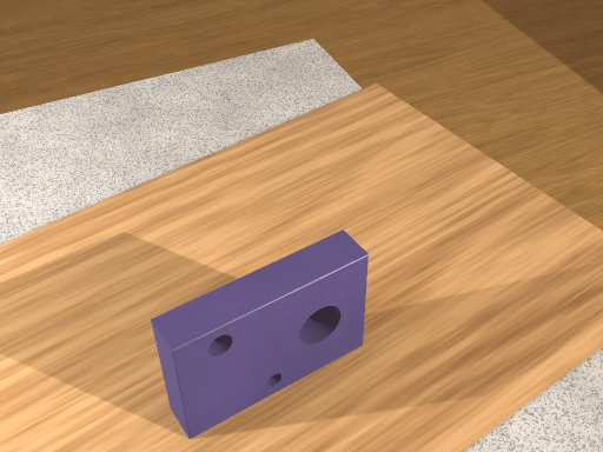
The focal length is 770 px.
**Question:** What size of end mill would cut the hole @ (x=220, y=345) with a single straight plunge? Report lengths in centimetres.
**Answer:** 1.4

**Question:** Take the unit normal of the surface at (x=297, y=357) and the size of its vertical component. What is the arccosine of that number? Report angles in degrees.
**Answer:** 90

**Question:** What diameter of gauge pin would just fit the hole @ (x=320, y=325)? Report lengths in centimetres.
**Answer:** 2.7

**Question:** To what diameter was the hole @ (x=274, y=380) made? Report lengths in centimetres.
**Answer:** 0.9

